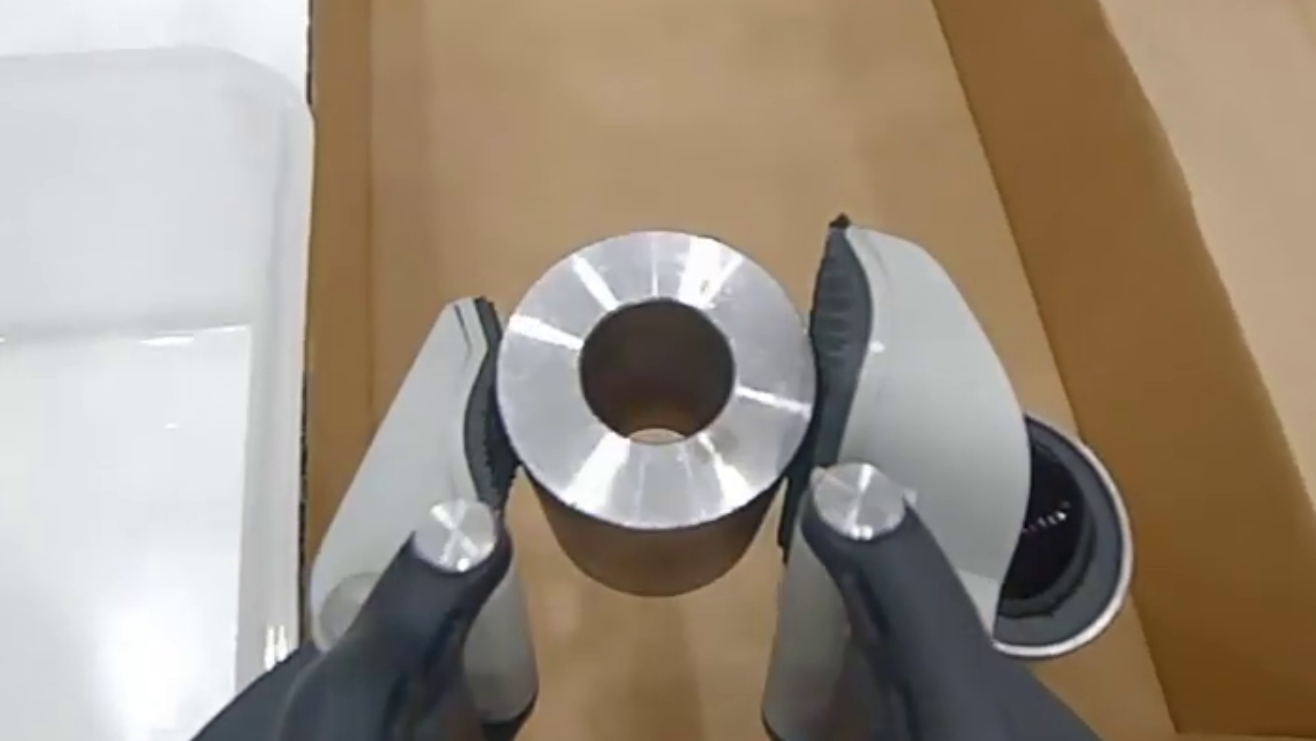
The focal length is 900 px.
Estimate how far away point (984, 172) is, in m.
0.299
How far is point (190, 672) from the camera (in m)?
0.212
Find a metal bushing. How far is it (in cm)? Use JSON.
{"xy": [657, 363], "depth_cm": 12.0}
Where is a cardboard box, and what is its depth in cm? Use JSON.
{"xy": [1066, 12], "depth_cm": 26.4}
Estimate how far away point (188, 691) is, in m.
0.210
